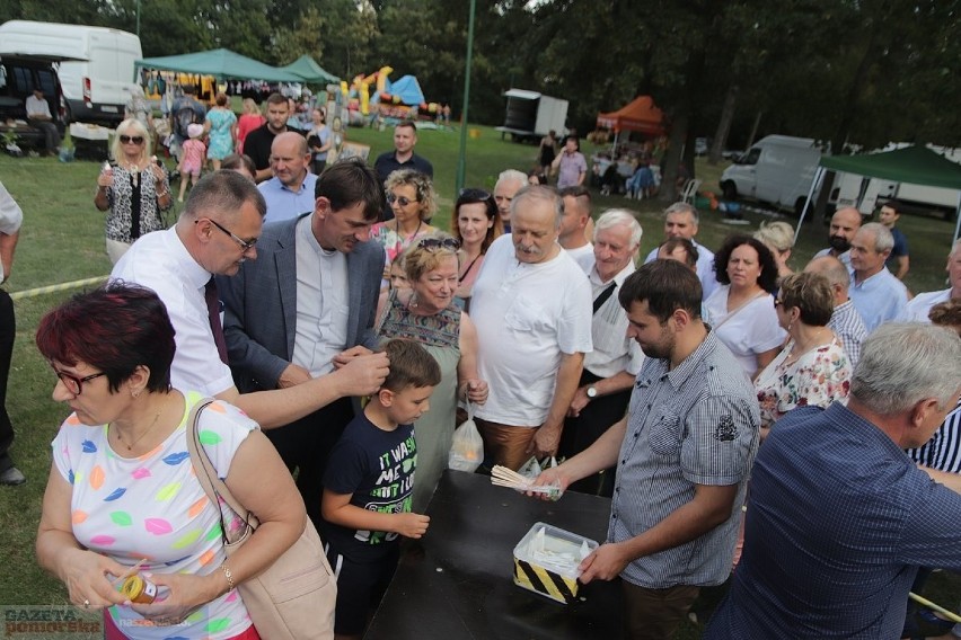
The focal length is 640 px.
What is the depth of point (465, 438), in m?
3.047
